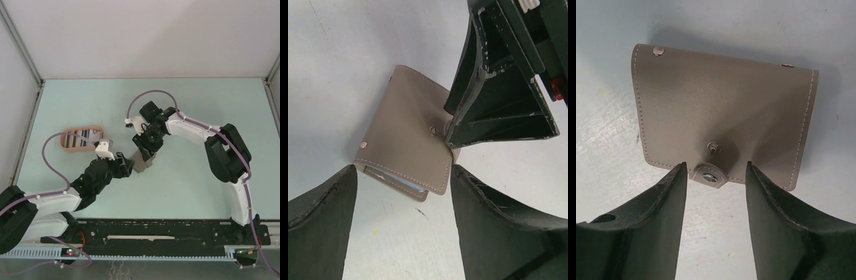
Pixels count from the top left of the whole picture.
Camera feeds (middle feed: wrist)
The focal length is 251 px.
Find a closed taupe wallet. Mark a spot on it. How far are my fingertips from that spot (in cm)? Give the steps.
Where the fingertips would meet: pixel (403, 170), depth ≈ 14.9 cm
Closed taupe wallet: pixel (406, 137), depth ≈ 21.1 cm
Ahead = object depth - fingertip depth = 21.1 - 14.9 = 6.2 cm
Right of the fingertips ≈ 0.2 cm
Down from the fingertips ≈ -2.1 cm
Straight-line distance = sqrt(ahead^2 + right^2 + down^2) = sqrt(6.2^2 + 0.2^2 + (-2.1)^2) = 6.5 cm
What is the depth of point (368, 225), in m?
0.195
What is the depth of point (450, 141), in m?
0.201
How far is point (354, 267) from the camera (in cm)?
18.2
